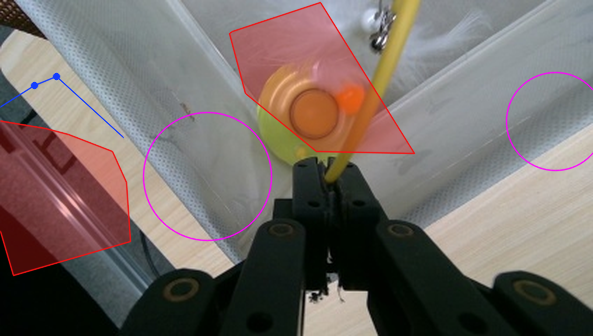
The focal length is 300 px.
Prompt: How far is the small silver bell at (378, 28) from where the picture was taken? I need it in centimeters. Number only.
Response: 26.0

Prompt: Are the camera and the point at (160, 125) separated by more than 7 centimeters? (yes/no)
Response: Yes

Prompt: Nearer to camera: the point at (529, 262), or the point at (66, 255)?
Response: point at (529, 262)

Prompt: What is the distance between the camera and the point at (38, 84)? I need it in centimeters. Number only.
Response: 30.6

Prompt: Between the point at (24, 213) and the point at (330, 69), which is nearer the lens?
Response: point at (330, 69)

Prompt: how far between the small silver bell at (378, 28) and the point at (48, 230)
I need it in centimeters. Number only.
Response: 130.8

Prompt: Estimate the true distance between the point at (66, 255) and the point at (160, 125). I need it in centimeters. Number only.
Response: 130.6

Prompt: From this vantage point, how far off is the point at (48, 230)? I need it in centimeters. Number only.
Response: 107.9

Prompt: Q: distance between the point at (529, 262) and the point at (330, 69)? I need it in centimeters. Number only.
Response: 27.6

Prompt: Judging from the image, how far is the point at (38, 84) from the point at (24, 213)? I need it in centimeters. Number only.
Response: 106.5

